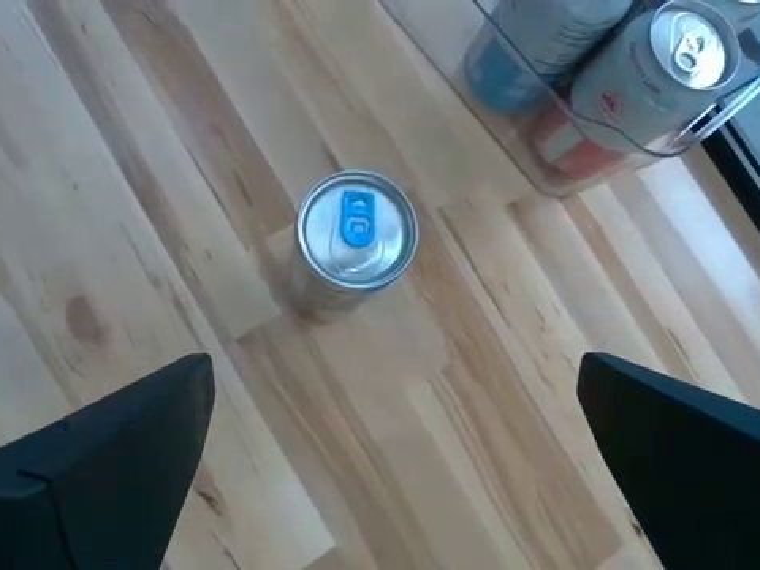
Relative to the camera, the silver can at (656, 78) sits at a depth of 27.2 centimetres.
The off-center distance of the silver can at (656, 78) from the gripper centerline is 15.0 centimetres to the right.
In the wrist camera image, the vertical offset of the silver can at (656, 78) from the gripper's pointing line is 6.4 centimetres up.
